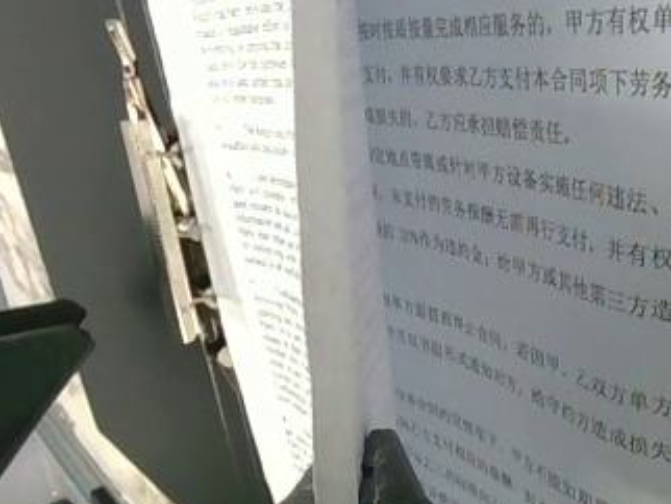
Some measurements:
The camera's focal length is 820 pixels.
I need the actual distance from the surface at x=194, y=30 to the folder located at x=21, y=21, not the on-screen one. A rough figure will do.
186 mm

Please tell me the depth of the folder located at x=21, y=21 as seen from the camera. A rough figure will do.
389 mm

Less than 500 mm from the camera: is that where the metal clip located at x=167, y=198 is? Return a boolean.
true

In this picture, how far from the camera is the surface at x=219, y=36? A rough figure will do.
228 mm

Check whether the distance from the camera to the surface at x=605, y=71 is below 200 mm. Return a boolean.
true

